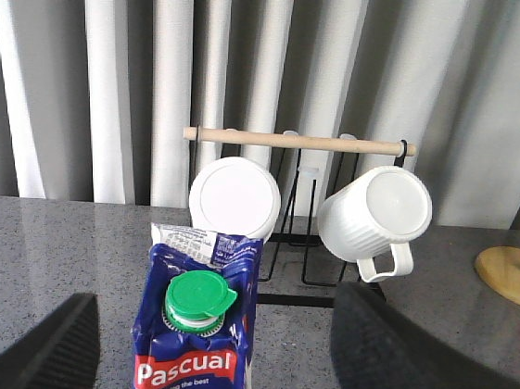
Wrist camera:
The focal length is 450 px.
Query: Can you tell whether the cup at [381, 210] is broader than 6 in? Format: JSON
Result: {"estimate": false}
